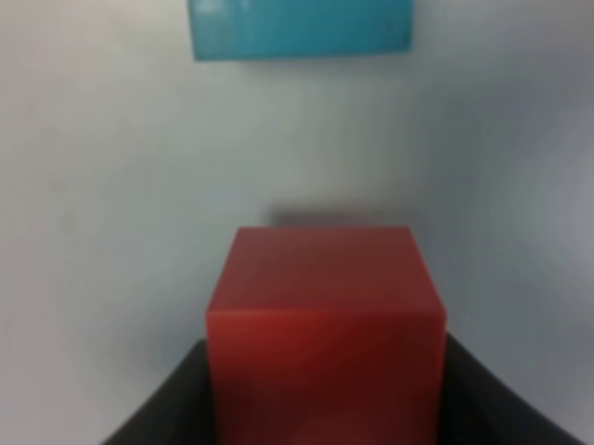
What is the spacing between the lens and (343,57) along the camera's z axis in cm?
14.8

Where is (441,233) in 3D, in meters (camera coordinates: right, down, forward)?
(0.042, 0.003, 0.167)

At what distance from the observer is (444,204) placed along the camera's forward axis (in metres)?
0.16

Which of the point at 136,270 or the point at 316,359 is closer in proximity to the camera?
the point at 316,359

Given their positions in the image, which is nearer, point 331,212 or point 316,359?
point 316,359

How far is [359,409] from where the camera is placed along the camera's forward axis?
0.362ft

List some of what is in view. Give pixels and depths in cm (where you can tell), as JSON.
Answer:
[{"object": "blue block", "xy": [303, 27], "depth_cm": 10.7}, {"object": "red block", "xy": [325, 306]}]

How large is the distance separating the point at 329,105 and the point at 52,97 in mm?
71

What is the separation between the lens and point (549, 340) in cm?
18.2

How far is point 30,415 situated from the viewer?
179 millimetres

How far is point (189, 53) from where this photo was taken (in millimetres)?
145

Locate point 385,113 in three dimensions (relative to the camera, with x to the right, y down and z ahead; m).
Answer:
(0.023, -0.030, 0.154)

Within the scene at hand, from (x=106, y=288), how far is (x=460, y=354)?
0.10m

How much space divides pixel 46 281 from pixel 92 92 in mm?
56

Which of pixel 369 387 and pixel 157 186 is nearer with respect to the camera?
pixel 369 387

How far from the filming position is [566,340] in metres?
0.18

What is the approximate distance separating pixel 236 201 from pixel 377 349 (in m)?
0.07

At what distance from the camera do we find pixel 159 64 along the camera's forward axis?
0.476 feet
